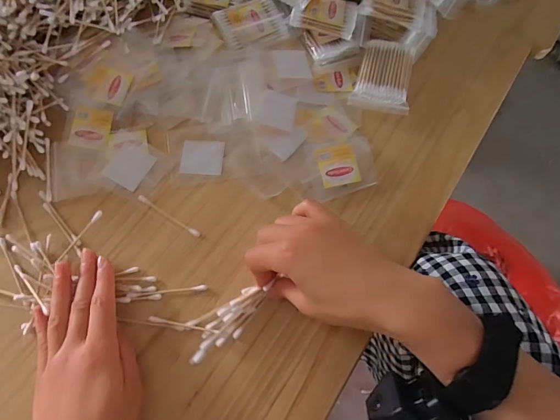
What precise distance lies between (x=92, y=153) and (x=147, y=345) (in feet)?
0.62

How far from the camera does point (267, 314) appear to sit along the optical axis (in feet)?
1.02

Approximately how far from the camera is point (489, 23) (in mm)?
460

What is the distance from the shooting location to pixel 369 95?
1.298ft

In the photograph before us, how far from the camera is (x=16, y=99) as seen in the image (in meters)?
0.34

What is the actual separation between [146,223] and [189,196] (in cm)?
4.6

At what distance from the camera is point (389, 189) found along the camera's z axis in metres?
0.36

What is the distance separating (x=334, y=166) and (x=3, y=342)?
322 millimetres

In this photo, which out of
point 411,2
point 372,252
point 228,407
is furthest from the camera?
point 411,2

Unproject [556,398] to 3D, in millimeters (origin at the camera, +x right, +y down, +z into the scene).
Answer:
(179, 122, 233)

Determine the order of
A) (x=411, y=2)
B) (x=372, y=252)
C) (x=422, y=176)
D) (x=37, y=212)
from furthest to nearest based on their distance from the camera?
1. (x=411, y=2)
2. (x=422, y=176)
3. (x=37, y=212)
4. (x=372, y=252)

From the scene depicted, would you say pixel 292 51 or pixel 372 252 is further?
pixel 292 51

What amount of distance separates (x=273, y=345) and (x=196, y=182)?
0.17 metres

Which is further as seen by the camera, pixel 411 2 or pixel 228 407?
pixel 411 2

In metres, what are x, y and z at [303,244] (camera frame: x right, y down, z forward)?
(0.016, 0.024, 0.252)

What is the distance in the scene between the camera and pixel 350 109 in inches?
15.52

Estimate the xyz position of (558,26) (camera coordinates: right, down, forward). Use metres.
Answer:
(0.359, -0.236, 0.464)

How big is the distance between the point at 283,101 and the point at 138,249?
0.681 ft

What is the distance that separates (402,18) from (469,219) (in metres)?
0.37

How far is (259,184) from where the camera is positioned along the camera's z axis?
1.167ft

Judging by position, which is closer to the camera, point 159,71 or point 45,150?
point 45,150

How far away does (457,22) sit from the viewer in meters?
0.45

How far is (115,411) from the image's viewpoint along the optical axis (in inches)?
9.72
